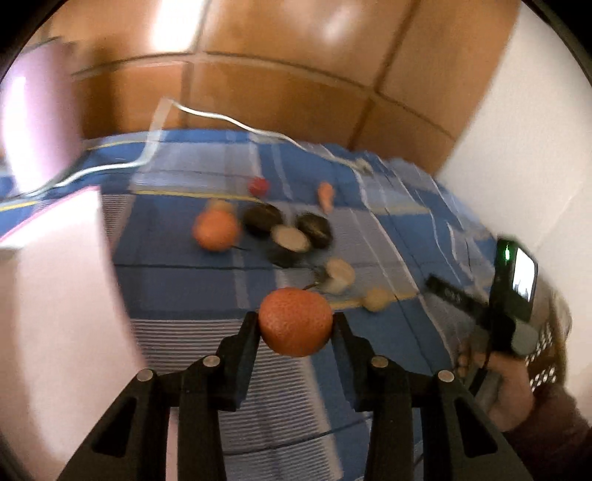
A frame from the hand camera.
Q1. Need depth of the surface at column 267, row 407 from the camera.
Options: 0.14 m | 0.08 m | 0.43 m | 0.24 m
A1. 0.14 m

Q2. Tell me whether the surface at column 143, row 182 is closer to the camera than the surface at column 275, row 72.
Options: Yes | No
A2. Yes

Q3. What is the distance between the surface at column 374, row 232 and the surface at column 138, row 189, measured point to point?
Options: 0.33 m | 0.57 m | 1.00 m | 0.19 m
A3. 0.33 m

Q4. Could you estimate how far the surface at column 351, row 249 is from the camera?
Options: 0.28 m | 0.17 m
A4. 0.28 m

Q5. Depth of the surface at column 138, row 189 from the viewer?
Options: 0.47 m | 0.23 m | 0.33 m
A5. 0.23 m

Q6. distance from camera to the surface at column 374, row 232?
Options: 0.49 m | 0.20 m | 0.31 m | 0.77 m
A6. 0.31 m

